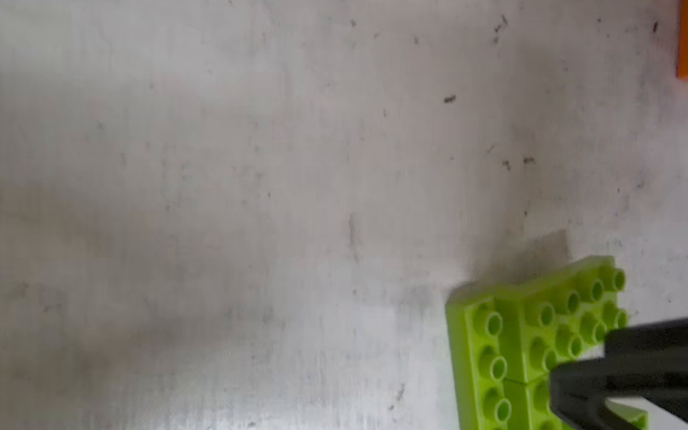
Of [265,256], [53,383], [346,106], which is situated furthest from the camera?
[346,106]

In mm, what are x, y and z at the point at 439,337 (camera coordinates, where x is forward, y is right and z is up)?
(193, 35, -45)

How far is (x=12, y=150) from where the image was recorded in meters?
0.105

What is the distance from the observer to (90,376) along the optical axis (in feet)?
0.369

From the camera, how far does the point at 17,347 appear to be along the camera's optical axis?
102 millimetres

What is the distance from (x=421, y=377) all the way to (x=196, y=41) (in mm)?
134

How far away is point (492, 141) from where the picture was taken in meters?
0.211

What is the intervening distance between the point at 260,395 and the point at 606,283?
150 mm

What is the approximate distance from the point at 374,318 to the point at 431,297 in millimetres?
29

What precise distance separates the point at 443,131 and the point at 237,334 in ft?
0.346

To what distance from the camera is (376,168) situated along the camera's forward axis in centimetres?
17.5

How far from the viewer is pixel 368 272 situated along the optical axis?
0.171 metres

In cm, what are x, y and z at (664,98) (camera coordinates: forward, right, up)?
(29.3, 15.7, 5.2)

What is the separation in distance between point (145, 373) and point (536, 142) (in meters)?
0.181

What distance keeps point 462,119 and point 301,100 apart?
0.072 m

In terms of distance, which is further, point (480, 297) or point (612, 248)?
point (612, 248)

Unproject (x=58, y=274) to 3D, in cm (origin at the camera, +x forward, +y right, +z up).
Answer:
(10.9, -7.1, -1.4)

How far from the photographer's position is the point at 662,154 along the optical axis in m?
0.293

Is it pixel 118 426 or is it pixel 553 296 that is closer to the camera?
pixel 118 426

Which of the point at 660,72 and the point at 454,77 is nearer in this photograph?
the point at 454,77

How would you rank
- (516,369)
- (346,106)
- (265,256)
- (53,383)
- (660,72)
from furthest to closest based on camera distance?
(660,72) → (516,369) → (346,106) → (265,256) → (53,383)

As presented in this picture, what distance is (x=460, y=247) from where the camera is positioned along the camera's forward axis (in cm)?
20.0

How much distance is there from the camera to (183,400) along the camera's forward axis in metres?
0.128
